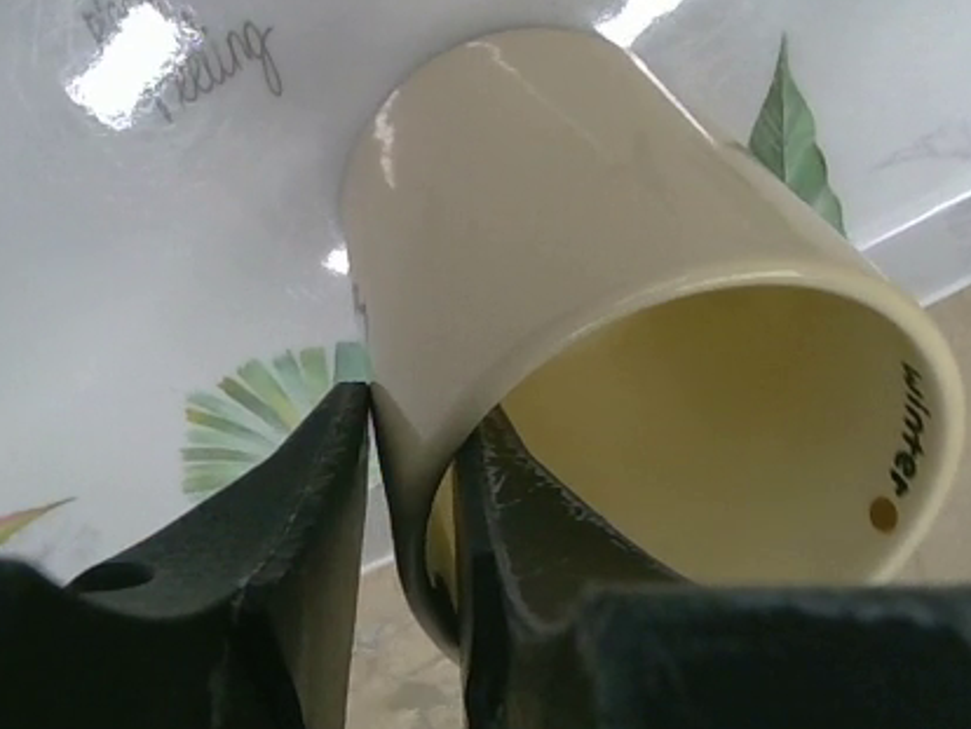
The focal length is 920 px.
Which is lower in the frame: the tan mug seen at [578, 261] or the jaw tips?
the jaw tips
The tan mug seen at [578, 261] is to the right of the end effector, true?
yes
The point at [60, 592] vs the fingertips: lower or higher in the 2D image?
lower
